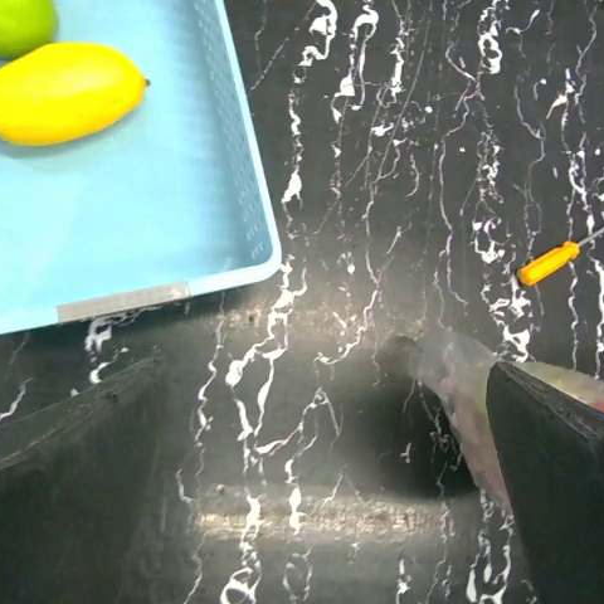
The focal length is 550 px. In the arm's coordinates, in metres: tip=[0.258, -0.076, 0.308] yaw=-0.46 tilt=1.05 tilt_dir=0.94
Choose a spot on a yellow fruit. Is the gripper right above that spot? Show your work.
Yellow fruit: at (54, 92)
Spot straight below the gripper: (224, 382)
Gap right in the image ≈ -0.127 m
Gap up in the image ≈ 0.197 m
Image right, in the arm's axes = (cos(yaw), sin(yaw)) = (cos(-0.46), sin(-0.46)) = (0.896, -0.444)
Image up, in the arm's axes = (-sin(yaw), cos(yaw)) = (0.444, 0.896)
Move = gap right × image right + gap up × image up = -0.127 × (0.896, -0.444) + 0.197 × (0.444, 0.896) = (-0.026, 0.233) m
Target = tip + move = (0.258, -0.076) + (-0.026, 0.233) = (0.232, 0.157) m
Length of the move = √((-0.026)² + 0.233²) = 0.234 m
Lined up (within 0.02 m)? 0.234 ≥ 0.02, so no
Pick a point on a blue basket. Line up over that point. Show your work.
Blue basket: at (113, 240)
Spot straight below the gripper: (224, 382)
Gap right in the image ≈ -0.088 m
Gap up in the image ≈ 0.108 m
Image right, in the arm's axes = (cos(yaw), sin(yaw)) = (cos(-0.46), sin(-0.46)) = (0.896, -0.444)
Image up, in the arm's axes = (-sin(yaw), cos(yaw)) = (0.444, 0.896)
Move = gap right × image right + gap up × image up = -0.088 × (0.896, -0.444) + 0.108 × (0.444, 0.896) = (-0.031, 0.136) m
Target = tip + move = (0.258, -0.076) + (-0.031, 0.136) = (0.227, 0.060) m
Length of the move = √((-0.031)² + 0.136²) = 0.139 m
Lined up before moving (within 0.02 m)? 0.139 ≥ 0.02, so no
